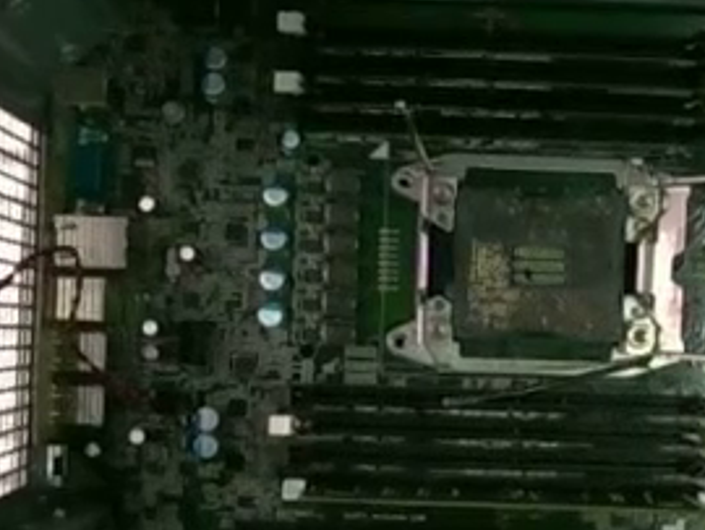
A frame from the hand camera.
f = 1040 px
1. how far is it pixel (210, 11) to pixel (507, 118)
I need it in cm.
11.0 centimeters
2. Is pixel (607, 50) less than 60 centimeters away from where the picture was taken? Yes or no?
yes
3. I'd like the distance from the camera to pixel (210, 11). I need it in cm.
36.6 centimeters
